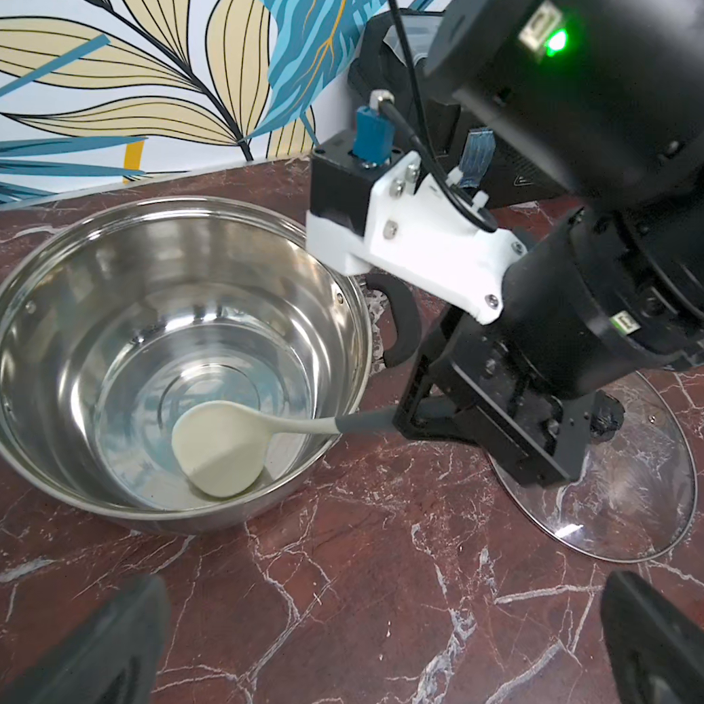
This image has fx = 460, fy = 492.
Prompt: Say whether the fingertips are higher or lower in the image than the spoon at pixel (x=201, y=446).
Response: The fingertips are lower in the image.

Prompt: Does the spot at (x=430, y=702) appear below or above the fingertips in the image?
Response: The spot at (x=430, y=702) appears below the fingertips in the image.

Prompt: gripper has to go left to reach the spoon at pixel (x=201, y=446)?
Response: yes

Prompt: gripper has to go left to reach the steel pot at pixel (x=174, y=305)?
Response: yes

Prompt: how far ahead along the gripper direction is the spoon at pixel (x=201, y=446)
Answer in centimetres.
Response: 23.6 centimetres from the fingertips.

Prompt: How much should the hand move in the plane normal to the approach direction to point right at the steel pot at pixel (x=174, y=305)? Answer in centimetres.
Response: Move the gripper 19.5 centimetres to the left and 8.3 centimetres down.

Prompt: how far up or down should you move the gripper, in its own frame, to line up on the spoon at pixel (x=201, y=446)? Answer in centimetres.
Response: The gripper's vertical error to the spoon at pixel (x=201, y=446), expressed in its own frame, is 16.2 centimetres down.

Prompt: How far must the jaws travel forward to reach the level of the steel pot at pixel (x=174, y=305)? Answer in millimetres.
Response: Something like 329 millimetres.

